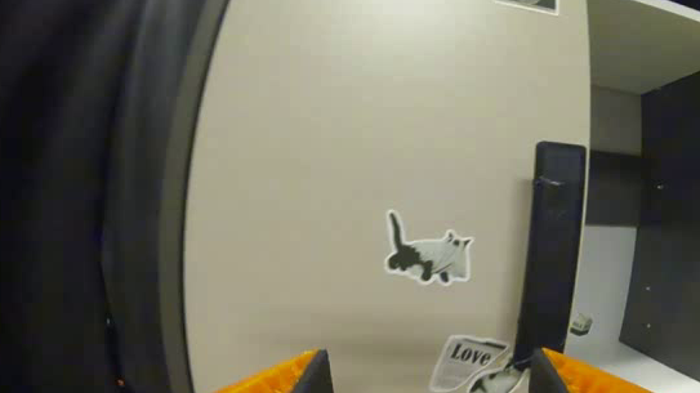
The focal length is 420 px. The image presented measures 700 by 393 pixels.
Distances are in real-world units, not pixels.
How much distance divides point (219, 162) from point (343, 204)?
7.8cm

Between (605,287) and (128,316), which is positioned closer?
(605,287)

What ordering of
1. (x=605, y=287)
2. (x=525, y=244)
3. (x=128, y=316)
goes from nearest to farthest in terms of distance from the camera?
1. (x=525, y=244)
2. (x=605, y=287)
3. (x=128, y=316)

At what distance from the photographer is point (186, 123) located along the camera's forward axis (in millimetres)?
233

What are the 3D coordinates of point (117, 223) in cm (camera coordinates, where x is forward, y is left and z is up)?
(63.9, 41.0, -5.8)

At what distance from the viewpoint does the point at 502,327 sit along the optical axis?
0.22 m

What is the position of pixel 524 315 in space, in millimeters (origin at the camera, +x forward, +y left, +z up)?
(193, -88, -72)

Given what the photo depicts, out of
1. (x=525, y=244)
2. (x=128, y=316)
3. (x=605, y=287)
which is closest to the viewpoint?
(x=525, y=244)

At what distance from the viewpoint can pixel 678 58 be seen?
0.32 meters

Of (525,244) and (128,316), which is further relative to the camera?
(128,316)

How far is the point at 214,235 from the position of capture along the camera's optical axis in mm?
233

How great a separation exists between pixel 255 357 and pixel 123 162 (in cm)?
55.0

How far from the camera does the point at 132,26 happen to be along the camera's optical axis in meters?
0.62

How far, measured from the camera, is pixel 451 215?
22.4 centimetres

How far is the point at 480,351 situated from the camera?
0.22 metres

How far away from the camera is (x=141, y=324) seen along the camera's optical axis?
640mm

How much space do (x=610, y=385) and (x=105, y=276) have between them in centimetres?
77.0

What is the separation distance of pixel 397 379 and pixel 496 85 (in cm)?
20.9

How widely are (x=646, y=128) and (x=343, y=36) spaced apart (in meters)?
0.49

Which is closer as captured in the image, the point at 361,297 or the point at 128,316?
the point at 361,297

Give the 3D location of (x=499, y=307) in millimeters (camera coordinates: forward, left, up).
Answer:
(222, -85, -75)

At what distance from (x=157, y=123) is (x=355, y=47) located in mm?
510

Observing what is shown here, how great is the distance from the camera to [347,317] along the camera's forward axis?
0.750ft
